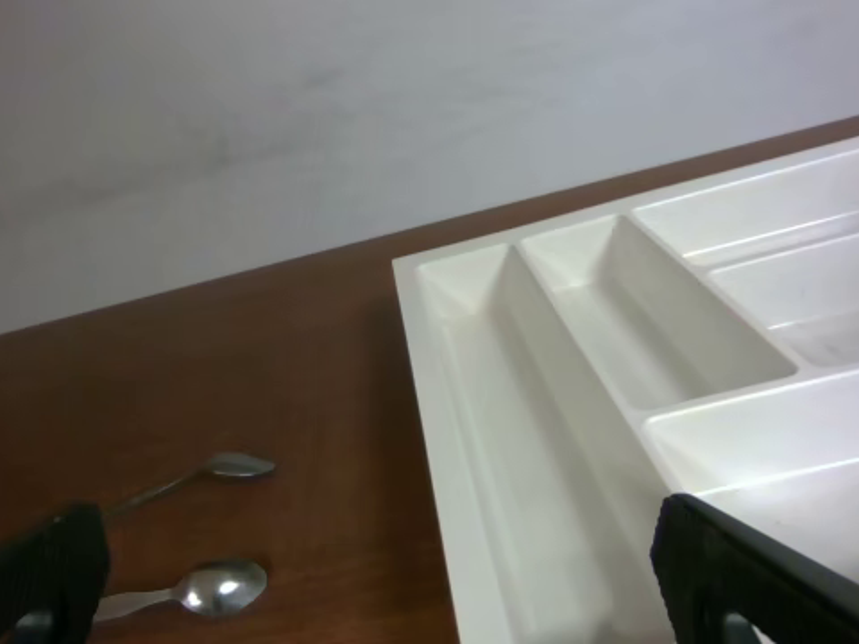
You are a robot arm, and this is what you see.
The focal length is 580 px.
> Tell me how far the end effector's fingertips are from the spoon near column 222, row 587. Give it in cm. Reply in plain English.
From the fingertips, the distance to the spoon near column 222, row 587 comes to 22.3 cm.
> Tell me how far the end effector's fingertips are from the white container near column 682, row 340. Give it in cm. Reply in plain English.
From the fingertips, the distance to the white container near column 682, row 340 comes to 31.9 cm.
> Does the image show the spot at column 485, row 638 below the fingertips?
Yes.
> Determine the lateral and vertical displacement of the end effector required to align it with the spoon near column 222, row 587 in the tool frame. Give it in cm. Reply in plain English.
Aligning the claw with the spoon near column 222, row 587 in the gripper's frame takes 7.9 cm to the left and 16.7 cm down.
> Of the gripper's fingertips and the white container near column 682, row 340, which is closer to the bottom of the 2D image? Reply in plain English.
The gripper's fingertips are closer to the bottom edge than the white container near column 682, row 340.
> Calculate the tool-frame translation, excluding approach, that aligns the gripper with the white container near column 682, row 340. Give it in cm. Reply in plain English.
Aligning the claw with the white container near column 682, row 340 in the end effector's frame takes 18.3 cm to the right and 9.4 cm down.
